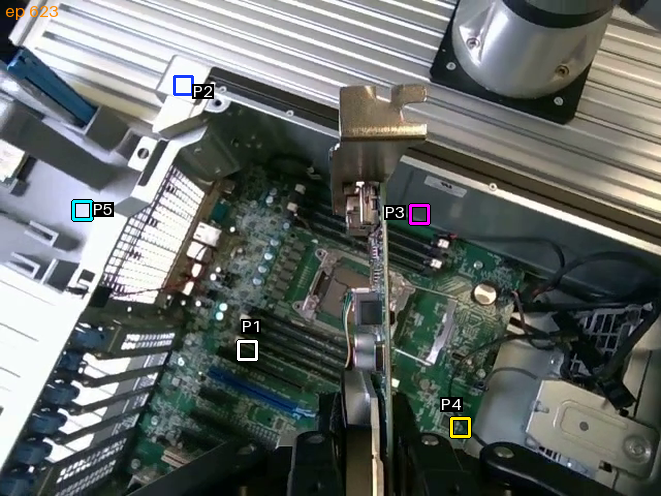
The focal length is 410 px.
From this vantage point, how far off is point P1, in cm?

roughly 38.8 cm

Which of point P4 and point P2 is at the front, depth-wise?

point P2

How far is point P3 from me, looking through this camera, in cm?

roughly 37.6 cm

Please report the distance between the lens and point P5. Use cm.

roughly 44.2 cm

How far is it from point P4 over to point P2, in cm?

roughly 36.0 cm

